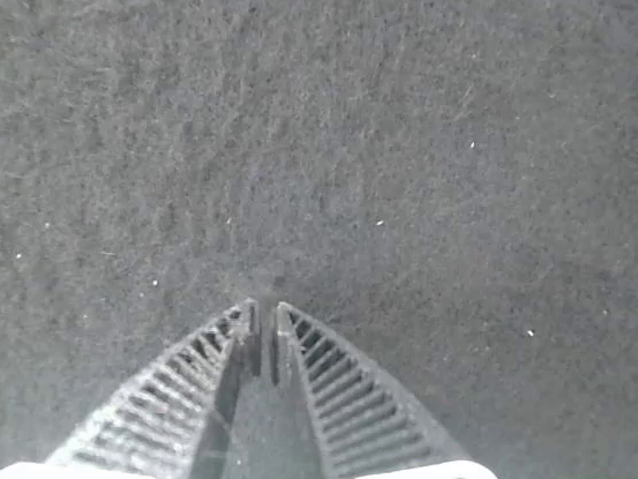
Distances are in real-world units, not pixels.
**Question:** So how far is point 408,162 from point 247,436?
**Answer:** ~8.6 cm

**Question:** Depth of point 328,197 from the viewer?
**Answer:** ~14.0 cm

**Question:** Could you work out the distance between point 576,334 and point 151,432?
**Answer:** ~11.2 cm

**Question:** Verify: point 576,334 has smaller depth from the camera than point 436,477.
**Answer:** no

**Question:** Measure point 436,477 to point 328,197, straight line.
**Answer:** ~7.7 cm

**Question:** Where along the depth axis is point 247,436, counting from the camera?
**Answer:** ~13.6 cm

